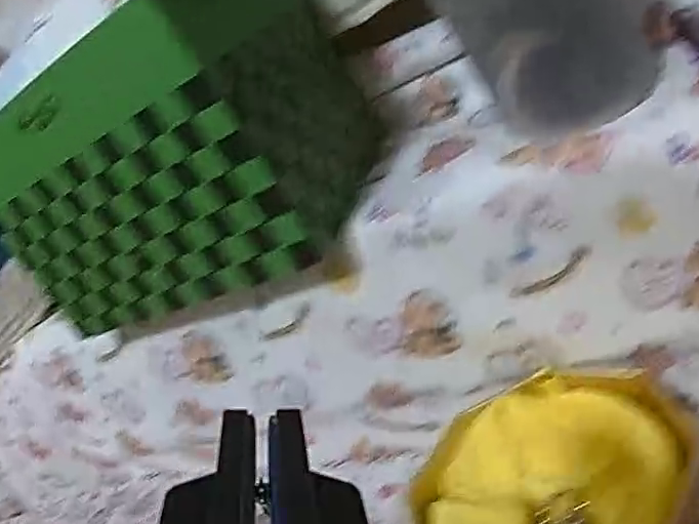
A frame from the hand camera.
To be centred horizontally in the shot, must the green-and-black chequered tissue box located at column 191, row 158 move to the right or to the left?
right
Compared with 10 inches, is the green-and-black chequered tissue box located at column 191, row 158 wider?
no
